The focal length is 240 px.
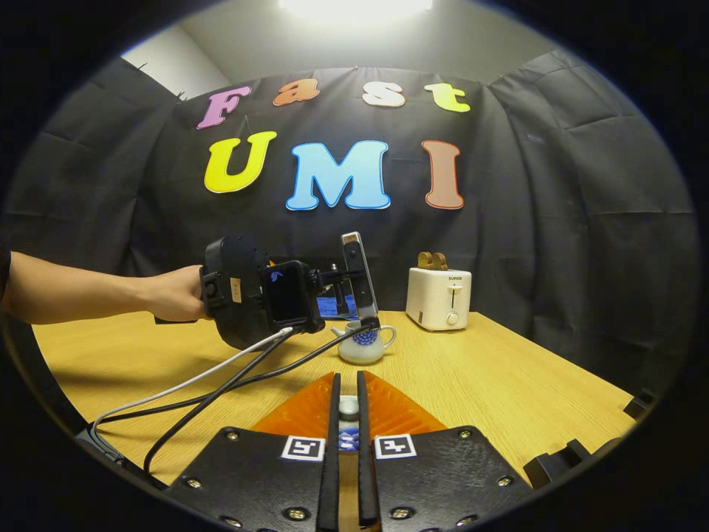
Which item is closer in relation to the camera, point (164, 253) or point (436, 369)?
point (436, 369)

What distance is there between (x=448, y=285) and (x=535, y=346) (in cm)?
27.3

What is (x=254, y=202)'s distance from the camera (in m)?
0.761

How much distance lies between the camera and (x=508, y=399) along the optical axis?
21.4cm

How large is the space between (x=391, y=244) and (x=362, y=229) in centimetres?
11.2

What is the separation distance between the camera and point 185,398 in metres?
0.192

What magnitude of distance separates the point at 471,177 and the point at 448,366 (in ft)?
2.469

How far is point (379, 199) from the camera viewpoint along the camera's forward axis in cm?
75.6

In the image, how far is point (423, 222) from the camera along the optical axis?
0.759 m

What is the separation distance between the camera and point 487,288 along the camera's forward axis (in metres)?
0.742

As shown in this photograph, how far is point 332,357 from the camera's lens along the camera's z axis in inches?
15.23

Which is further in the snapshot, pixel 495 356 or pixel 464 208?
pixel 464 208

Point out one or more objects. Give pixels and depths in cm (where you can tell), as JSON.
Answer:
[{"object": "teapot lid", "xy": [348, 407]}, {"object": "toaster", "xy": [439, 298], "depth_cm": 52.8}]

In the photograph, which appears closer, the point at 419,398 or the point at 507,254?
the point at 419,398

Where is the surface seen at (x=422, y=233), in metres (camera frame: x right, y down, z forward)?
(0.226, -0.125, 0.760)

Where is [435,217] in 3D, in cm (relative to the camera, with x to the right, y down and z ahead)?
(27.6, -18.7, 75.8)

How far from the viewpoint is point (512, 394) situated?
22.2cm

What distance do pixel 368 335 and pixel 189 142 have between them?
1.163 meters
